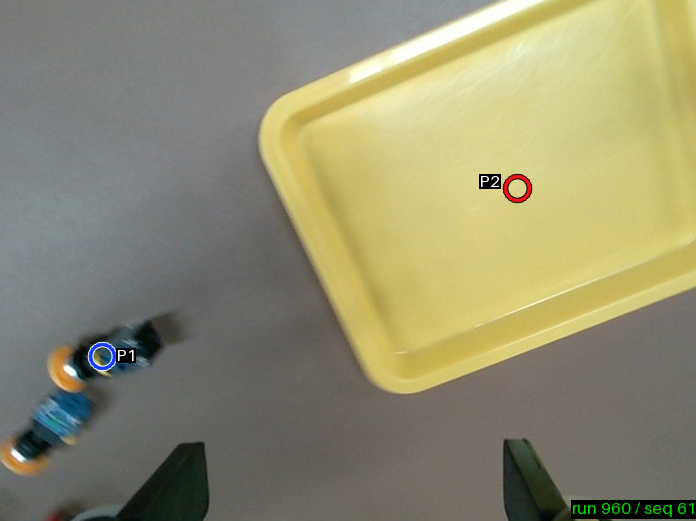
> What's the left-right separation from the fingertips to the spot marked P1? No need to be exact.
Left by 22 centimeters.
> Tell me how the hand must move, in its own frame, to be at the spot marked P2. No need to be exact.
Right by 12 centimeters, then up by 10 centimeters, then forward by 26 centimeters.
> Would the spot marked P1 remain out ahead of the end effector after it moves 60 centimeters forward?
No.
